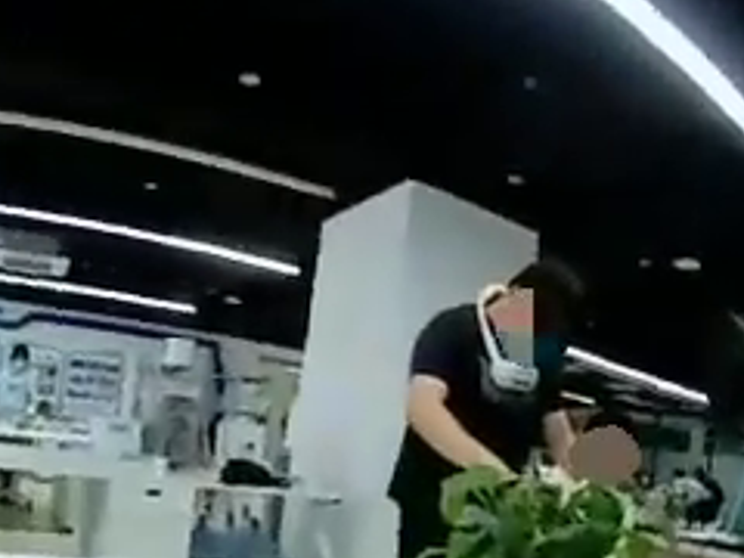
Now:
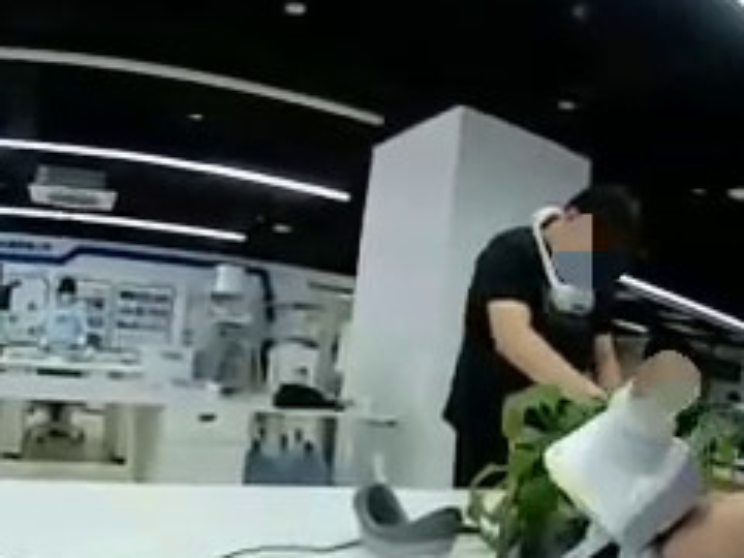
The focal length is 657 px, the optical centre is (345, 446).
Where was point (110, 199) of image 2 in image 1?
[63, 266]
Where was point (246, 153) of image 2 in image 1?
[199, 224]
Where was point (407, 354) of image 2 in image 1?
[352, 432]
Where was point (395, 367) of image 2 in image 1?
[340, 444]
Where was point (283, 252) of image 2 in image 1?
[233, 325]
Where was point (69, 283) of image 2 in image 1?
[22, 349]
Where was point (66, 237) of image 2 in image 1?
[20, 301]
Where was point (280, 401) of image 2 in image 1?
[227, 477]
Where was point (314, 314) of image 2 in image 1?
[263, 389]
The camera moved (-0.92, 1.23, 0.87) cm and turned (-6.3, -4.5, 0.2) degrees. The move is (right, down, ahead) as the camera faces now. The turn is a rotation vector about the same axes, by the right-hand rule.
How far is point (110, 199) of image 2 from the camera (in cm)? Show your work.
Match in image 1: (63, 266)
Lens distortion: too large to triangulate
Depth: about 489.0 cm
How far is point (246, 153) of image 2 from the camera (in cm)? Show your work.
Match in image 1: (199, 224)
Lens distortion: too large to triangulate
Depth: about 450.9 cm
